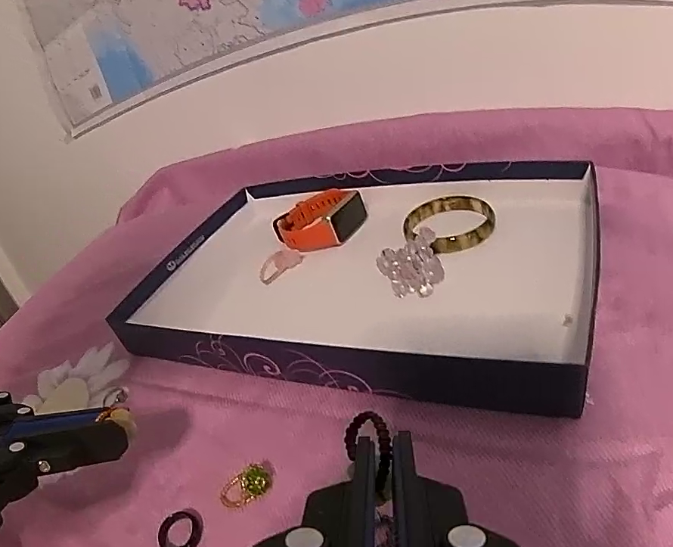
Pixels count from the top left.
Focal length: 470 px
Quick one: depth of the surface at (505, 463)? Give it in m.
It's roughly 0.156 m from the lens.
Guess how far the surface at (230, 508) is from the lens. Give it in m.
It's about 0.179 m away.
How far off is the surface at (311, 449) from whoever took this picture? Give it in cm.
Depth: 19.4 cm.
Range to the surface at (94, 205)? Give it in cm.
It's about 76.0 cm away.
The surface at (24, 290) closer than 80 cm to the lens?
no
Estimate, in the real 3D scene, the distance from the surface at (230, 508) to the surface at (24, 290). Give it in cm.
About 140.7 cm apart.
